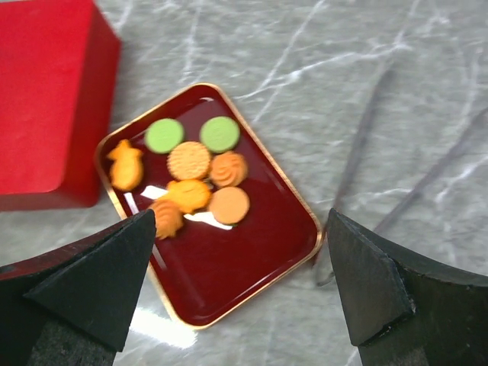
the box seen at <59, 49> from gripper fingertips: 0.325 meters.
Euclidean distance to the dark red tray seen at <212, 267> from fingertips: 0.177 meters.
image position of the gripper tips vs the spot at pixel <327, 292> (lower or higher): Higher.
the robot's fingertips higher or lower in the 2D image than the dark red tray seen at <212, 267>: Higher.
